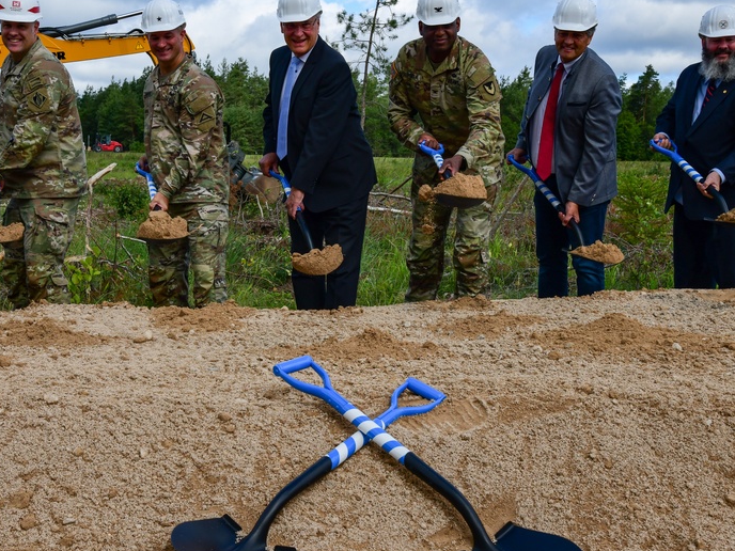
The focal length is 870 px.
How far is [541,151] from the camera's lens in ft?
15.7

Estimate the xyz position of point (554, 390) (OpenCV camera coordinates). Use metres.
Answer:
(0.67, 0.41, 3.14)

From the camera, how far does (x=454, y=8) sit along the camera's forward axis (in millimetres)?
4433

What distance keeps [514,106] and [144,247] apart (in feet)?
81.6

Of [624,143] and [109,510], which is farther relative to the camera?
[624,143]

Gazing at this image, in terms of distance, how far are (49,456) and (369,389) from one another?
1.12 meters

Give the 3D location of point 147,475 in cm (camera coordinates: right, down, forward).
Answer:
(-70, 64, 273)

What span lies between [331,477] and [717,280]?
3.08m

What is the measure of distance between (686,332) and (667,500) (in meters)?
1.16

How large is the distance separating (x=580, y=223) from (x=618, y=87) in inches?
28.8

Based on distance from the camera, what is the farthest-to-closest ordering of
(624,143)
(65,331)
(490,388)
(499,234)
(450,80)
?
(624,143)
(499,234)
(450,80)
(65,331)
(490,388)

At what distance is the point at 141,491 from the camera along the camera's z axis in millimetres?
2690

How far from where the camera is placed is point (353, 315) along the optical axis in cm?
419

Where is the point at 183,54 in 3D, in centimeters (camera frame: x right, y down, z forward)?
(-96, -115, 447)

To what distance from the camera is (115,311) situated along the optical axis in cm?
424

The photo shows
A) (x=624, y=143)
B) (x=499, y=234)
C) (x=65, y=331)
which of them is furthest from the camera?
(x=624, y=143)

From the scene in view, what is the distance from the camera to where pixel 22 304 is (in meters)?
4.80

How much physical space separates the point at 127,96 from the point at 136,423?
46.2 metres

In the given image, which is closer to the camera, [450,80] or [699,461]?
[699,461]

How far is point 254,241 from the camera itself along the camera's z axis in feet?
22.9

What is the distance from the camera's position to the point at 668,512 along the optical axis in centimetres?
276

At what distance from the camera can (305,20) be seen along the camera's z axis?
4286 millimetres
